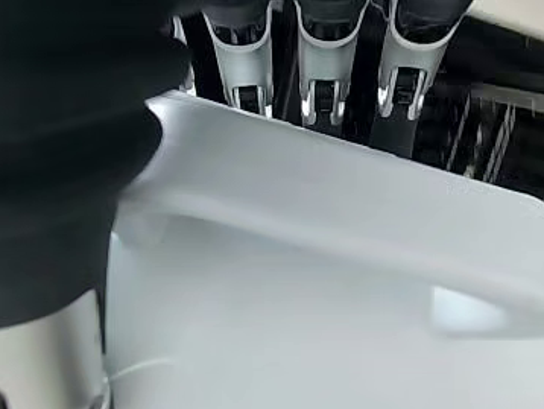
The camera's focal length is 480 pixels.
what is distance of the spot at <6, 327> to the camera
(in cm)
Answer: Approx. 6.9 cm.
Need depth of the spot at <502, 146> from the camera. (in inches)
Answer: Approx. 15.6 in.
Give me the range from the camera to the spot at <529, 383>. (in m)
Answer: Approx. 0.109 m.
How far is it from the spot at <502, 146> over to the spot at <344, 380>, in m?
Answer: Approx. 0.352 m.
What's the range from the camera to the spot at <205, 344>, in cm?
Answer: Approx. 10.4 cm.
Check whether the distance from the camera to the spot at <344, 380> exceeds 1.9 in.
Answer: Yes.
